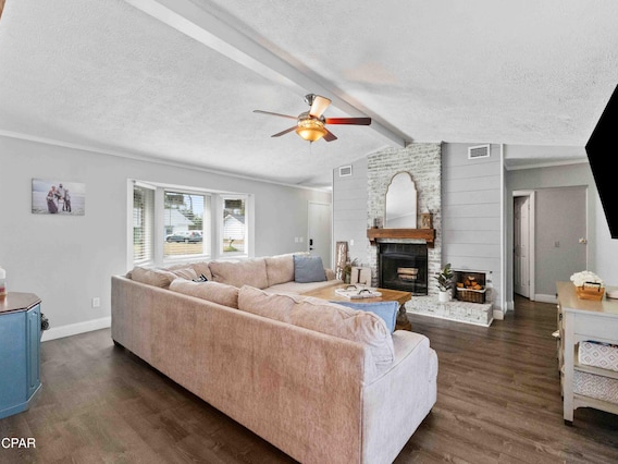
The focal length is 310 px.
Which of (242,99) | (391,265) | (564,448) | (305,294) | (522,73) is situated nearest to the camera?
(564,448)

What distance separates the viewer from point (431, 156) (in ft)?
17.2

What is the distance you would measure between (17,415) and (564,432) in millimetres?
3777

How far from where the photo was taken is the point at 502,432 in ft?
6.76

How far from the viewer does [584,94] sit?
8.14ft

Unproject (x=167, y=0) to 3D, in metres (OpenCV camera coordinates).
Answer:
(-0.85, -1.38, 1.87)

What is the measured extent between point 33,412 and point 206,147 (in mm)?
3461

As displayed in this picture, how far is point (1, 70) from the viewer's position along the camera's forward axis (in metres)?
2.44

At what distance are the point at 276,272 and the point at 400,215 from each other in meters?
2.42

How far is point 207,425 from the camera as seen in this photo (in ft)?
6.94

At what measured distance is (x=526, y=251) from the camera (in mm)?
6029

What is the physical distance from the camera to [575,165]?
16.3ft

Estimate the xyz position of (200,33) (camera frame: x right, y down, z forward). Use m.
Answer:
(-0.74, -1.35, 2.13)

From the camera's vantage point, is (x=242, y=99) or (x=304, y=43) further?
(x=242, y=99)

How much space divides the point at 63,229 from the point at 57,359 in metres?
1.59

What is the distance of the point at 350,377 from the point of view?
58.3 inches

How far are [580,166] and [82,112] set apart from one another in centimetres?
682

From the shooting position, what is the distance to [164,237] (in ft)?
17.1

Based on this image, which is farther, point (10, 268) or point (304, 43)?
point (10, 268)

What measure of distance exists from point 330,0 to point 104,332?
14.5ft

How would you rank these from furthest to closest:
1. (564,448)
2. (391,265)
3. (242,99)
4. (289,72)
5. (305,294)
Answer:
(391,265)
(305,294)
(242,99)
(289,72)
(564,448)

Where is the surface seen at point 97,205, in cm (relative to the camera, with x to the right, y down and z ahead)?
(-282, -36, 416)

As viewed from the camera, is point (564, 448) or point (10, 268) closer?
point (564, 448)
